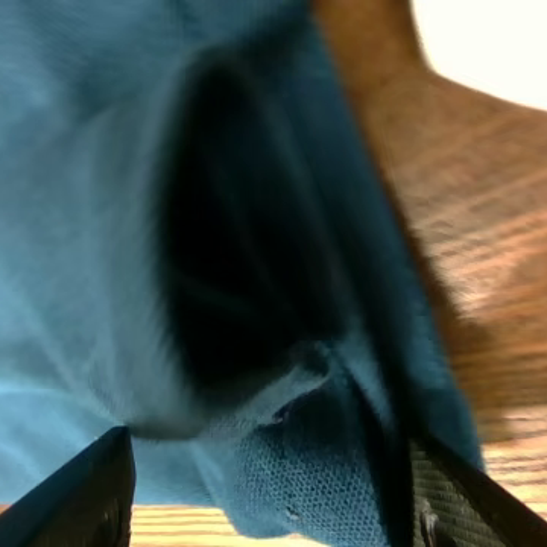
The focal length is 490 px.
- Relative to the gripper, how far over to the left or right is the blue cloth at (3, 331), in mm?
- I'd say 89 mm to the left.
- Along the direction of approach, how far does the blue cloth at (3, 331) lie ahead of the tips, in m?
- Roughly 0.064 m.
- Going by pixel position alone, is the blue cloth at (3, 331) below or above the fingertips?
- The blue cloth at (3, 331) appears above the fingertips in the photo.
